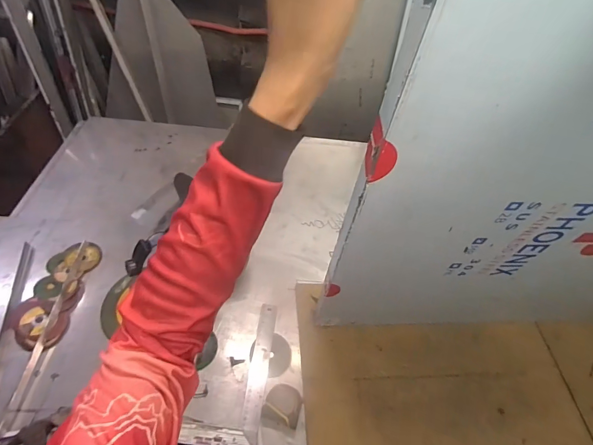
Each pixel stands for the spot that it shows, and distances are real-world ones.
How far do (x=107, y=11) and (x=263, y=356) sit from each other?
138.9cm

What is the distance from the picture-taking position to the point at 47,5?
1.210 meters

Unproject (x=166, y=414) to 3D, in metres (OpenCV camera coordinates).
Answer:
(-0.101, 0.149, 0.271)

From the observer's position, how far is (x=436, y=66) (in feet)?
0.912

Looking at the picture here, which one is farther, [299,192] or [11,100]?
[11,100]

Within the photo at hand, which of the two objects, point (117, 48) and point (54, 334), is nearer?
point (54, 334)

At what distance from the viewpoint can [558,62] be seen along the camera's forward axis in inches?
11.12

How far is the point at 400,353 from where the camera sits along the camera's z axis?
0.799 m

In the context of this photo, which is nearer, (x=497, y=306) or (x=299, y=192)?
(x=497, y=306)

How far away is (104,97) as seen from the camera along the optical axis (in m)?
1.610

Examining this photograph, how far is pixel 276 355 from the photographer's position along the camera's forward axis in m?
0.786

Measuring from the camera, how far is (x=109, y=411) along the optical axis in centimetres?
24.8

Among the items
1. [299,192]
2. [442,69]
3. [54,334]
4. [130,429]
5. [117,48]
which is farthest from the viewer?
[117,48]

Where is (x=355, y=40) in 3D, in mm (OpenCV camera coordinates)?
(115, -353, 664)

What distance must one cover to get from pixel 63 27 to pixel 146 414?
1524mm

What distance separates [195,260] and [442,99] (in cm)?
25.3

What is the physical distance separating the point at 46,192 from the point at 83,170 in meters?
0.118

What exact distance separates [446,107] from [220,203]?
0.219m

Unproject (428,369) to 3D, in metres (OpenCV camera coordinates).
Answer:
(0.297, 0.330, 0.777)

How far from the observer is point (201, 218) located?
26.6cm

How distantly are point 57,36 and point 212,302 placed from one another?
4.835 feet

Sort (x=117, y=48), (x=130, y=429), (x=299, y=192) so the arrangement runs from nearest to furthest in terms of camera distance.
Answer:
(x=130, y=429), (x=299, y=192), (x=117, y=48)

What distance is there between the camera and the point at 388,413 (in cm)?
72.9
